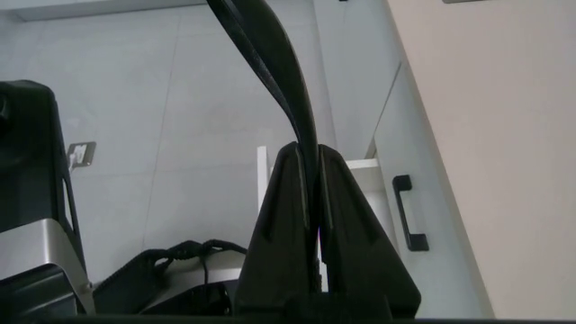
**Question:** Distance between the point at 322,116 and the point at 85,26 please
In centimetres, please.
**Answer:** about 153.0 centimetres

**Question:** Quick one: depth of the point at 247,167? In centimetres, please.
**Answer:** about 114.9 centimetres

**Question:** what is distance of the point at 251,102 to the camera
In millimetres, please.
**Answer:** about 1280 millimetres

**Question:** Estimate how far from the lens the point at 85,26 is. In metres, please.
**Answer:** about 1.695 metres

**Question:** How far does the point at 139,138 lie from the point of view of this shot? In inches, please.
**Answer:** about 50.7 inches

